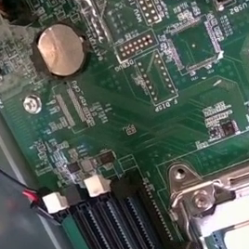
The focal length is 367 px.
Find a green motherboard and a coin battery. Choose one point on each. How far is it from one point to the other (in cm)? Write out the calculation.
Green motherboard: pixel (227, 68), depth ≈ 14.3 cm
Coin battery: pixel (60, 50), depth ≈ 14.7 cm
Offset across the image ≈ 6.7 cm
Depth offset = 14.7 - 14.3 = 0.4 cm
Straight-line distance = sqrt(offset across the image^2 + depth offset^2) = sqrt(6.7^2 + 0.4^2) = 6.7 cm
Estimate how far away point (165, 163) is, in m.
0.158
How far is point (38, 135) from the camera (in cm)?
16.5
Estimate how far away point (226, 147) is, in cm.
15.2
